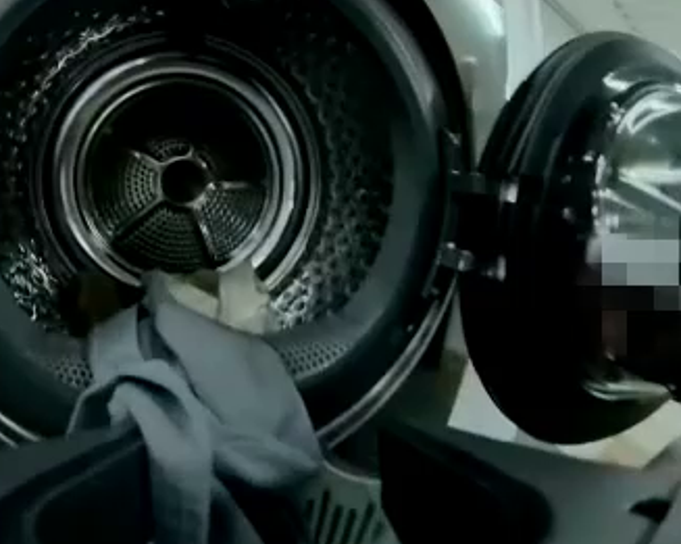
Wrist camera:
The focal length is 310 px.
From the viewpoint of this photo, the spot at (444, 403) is fifteen inches away.
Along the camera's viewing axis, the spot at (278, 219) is twenty-seven inches out.
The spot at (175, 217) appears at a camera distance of twenty-three inches.
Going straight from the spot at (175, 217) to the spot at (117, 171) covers six inches.
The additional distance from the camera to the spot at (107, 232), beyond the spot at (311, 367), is nine inches.
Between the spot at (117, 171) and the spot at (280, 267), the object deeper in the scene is the spot at (280, 267).
